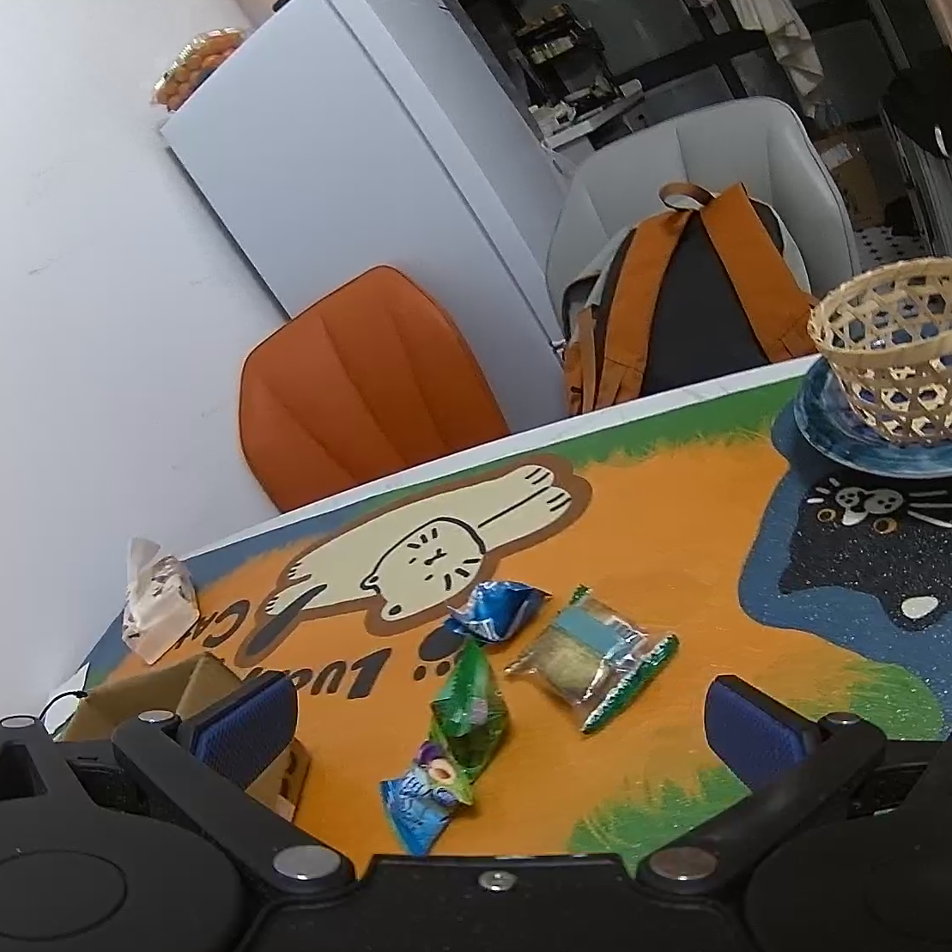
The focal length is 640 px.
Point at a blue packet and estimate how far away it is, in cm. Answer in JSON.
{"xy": [494, 610], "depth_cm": 35.3}
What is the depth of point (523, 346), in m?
1.165
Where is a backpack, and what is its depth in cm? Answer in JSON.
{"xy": [685, 300], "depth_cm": 68.8}
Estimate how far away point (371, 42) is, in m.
0.836
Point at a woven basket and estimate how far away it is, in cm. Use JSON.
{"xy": [929, 390], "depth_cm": 24.6}
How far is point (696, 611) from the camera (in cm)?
30.7
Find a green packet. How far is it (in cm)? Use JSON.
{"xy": [466, 711], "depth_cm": 28.3}
